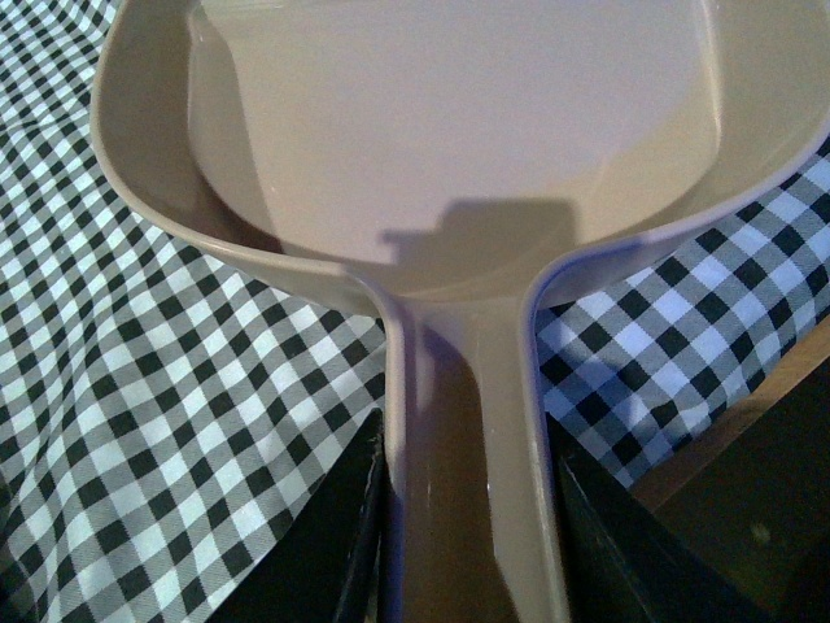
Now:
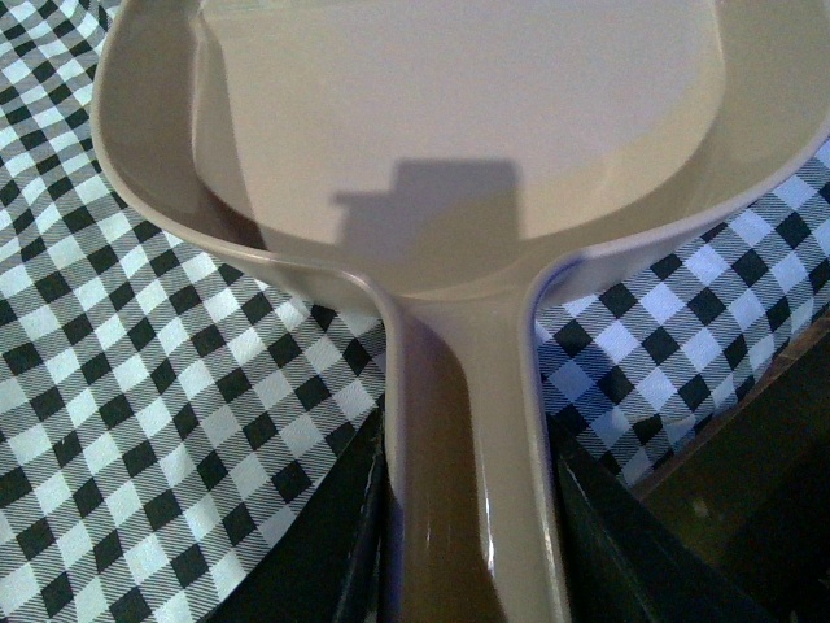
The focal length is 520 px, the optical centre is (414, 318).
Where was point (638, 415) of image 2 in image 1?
[655, 401]
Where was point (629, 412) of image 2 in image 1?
[647, 398]
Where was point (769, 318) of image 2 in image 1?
[771, 317]
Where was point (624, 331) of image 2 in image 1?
[639, 330]
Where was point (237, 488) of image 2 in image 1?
[318, 462]
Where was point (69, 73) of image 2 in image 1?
hidden
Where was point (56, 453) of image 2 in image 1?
[174, 437]
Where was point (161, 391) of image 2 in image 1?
[256, 387]
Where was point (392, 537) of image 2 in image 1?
on the gripper
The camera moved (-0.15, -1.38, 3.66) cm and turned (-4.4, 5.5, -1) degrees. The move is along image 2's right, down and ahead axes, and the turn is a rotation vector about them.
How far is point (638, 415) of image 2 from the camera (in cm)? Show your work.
Match in image 1: (655, 401)
Lens distortion: small
Corrected for the turn = (655, 401) rotated by (4.4, -5.5, 1) degrees = (594, 362)
Disparity in y = 362 - 415 = -53 px
Pixels from centre = 362 - 318 = 44 px
Depth = (focal length * move down - pixels from centre * move ahead) / disparity = (520 * (-1.38) - 44 * 3.66) / (-53) = (-717.6 - 161.04) / (-53) = -878.64 / (-53) = 16.6 cm
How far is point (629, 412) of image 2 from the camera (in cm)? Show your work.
Match in image 1: (647, 398)
Lens distortion: small
Corrected for the turn = (647, 398) rotated by (4.4, -5.5, 1) degrees = (587, 359)
Disparity in y = 359 - 412 = -53 px
Pixels from centre = 359 - 318 = 41 px
Depth = (focal length * move down - pixels from centre * move ahead) / disparity = (520 * (-1.38) - 41 * 3.66) / (-53) = (-717.6 - 150.06) / (-53) = -867.66 / (-53) = 16.4 cm
